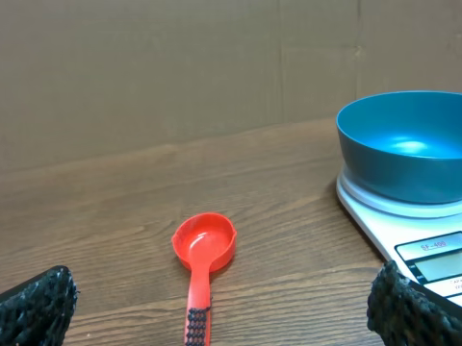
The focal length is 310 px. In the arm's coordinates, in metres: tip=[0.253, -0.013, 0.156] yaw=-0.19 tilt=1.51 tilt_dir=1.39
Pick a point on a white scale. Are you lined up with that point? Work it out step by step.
White scale: pixel (459, 244)
Spot straight below the gripper: below the image
Error right in the image ≈ 0.189 m
Error up in the image ≈ 0.141 m
Image right, in the arm's axes = (cos(yaw), sin(yaw)) = (cos(-0.19), sin(-0.19)) = (0.982, -0.189)
Image up, in the arm's axes = (-sin(yaw), cos(yaw)) = (0.189, 0.982)
Move = error right · image right + error up · image up = 0.189 · (0.982, -0.189) + 0.141 · (0.189, 0.982) = (0.212, 0.103) m
Target = tip + move = (0.253, -0.013) + (0.212, 0.103) = (0.465, 0.090) m
Distance to move = √(0.212² + 0.103²) = 0.236 m
Lined up (within 0.02 m)? 0.236 ≥ 0.02, so no
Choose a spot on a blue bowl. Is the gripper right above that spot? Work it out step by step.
Blue bowl: pixel (431, 142)
Spot straight below the gripper: below the image
Error right in the image ≈ 0.235 m
Error up in the image ≈ 0.282 m
Image right, in the arm's axes = (cos(yaw), sin(yaw)) = (cos(-0.19), sin(-0.19)) = (0.982, -0.189)
Image up, in the arm's axes = (-sin(yaw), cos(yaw)) = (0.189, 0.982)
Move = error right · image right + error up · image up = 0.235 · (0.982, -0.189) + 0.282 · (0.189, 0.982) = (0.284, 0.233) m
Target = tip + move = (0.253, -0.013) + (0.284, 0.233) = (0.537, 0.220) m
Distance to move = √(0.284² + 0.233²) = 0.367 m
Lined up (within 0.02 m)? 0.367 ≥ 0.02, so no
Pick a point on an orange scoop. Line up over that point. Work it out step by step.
Orange scoop: pixel (204, 236)
Spot straight below the gripper: below the image
Error right in the image ≈ -0.045 m
Error up in the image ≈ 0.190 m
Image right, in the arm's axes = (cos(yaw), sin(yaw)) = (cos(-0.19), sin(-0.19)) = (0.982, -0.189)
Image up, in the arm's axes = (-sin(yaw), cos(yaw)) = (0.189, 0.982)
Move = error right · image right + error up · image up = -0.045 · (0.982, -0.189) + 0.190 · (0.189, 0.982) = (-0.008, 0.195) m
Target = tip + move = (0.253, -0.013) + (-0.008, 0.195) = (0.245, 0.182) m
Distance to move = √((-0.008)² + 0.195²) = 0.195 m
Lined up before moving (within 0.02 m)? 0.195 ≥ 0.02, so no
